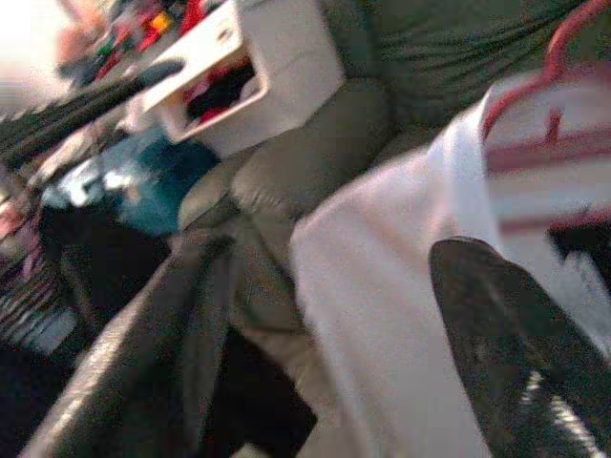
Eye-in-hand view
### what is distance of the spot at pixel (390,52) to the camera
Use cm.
About 94.8 centimetres

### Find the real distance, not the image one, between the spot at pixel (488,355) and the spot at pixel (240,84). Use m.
About 0.896 metres

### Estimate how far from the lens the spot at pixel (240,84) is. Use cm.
About 87.4 centimetres

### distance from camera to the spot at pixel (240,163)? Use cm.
About 82.5 centimetres

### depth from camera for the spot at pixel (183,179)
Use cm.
About 93.1 centimetres

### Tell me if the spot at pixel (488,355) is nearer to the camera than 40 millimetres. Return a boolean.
False

